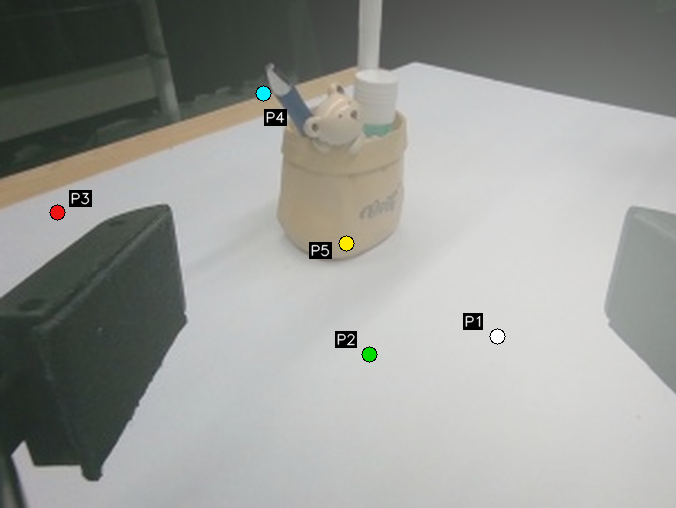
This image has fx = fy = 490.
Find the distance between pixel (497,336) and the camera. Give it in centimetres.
Maybe 25.9 centimetres.
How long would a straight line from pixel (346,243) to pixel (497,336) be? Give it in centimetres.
Around 10.5 centimetres.
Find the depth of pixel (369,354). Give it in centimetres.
Looks like 25.0 centimetres.
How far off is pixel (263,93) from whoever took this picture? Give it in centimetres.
It's roughly 246.4 centimetres from the lens.
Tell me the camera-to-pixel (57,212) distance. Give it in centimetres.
The camera is 36.6 centimetres from pixel (57,212).
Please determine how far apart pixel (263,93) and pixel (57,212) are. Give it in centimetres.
approx 224.3 centimetres
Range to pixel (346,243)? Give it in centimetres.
Estimated at 30.4 centimetres.
